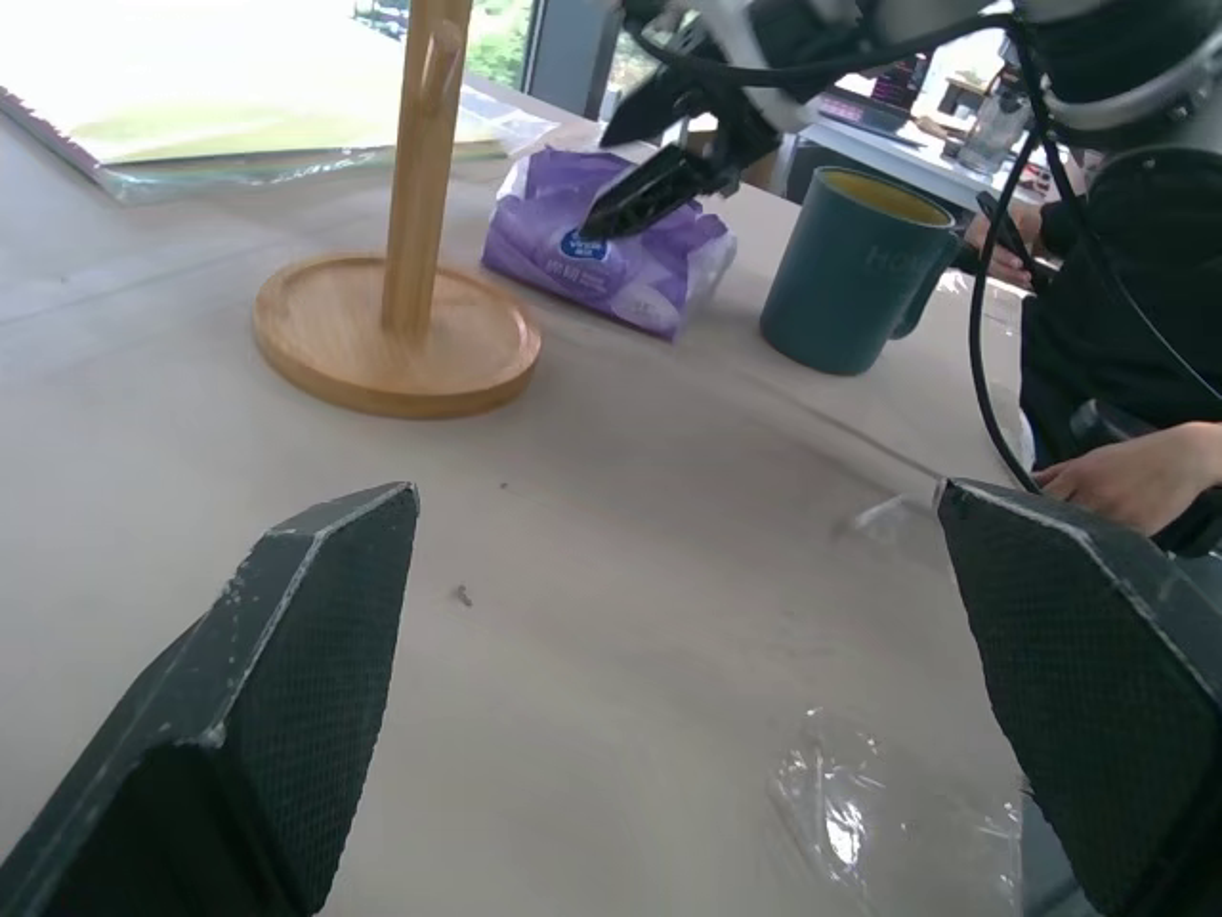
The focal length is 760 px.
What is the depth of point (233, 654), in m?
0.06
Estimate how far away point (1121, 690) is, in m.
0.07
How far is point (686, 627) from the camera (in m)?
0.24
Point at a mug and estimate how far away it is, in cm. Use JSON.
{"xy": [854, 268], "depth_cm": 38.4}
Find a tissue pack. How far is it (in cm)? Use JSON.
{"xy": [602, 251], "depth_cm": 38.4}
